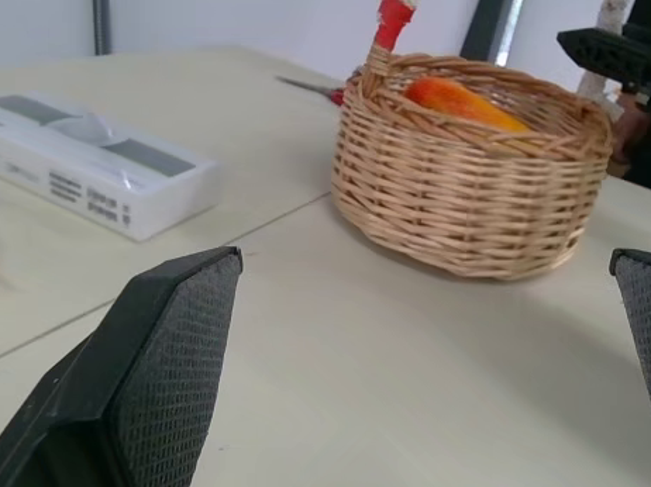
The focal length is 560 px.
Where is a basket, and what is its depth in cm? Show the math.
Pixel: (478, 200)
Endpoints: (373, 42), (611, 136)
Apparent size = √((611 − 373)² + (136 − 42)²) = 256 px
Actual size ≈ 16.7 cm
Distance = focal length × actual size / apparent size = 560 × 16.7 / 256 = 36.5 cm
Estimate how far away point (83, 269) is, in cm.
31.6
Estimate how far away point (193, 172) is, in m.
0.378
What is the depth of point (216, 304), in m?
0.090
